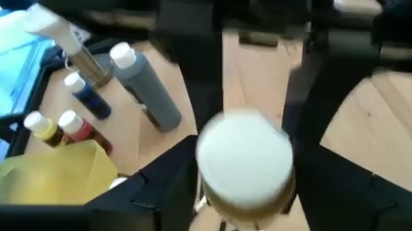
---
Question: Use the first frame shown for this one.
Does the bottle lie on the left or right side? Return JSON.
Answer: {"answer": "left"}

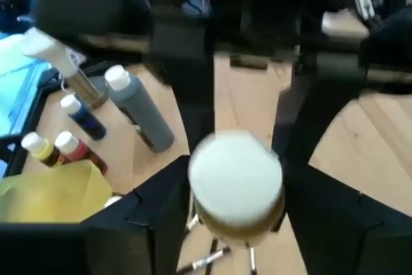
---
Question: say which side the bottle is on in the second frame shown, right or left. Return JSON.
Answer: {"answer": "left"}

